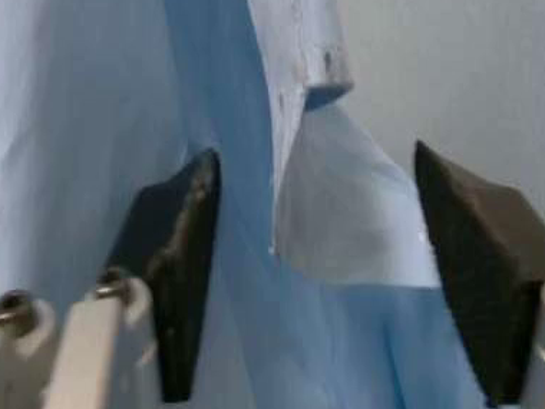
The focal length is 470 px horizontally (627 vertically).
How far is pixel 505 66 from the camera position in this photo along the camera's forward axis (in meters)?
0.462

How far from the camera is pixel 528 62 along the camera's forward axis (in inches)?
17.54

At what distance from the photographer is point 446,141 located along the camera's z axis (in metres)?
0.526

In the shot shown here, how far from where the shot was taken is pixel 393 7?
534mm

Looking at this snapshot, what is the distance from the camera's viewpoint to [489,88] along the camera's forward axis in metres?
0.479

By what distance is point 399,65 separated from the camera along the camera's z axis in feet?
1.804

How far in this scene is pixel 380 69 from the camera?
1.872ft

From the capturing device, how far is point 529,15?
0.434m

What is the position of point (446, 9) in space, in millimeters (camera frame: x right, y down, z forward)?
(185, -156, 490)

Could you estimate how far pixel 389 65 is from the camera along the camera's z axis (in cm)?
56.0
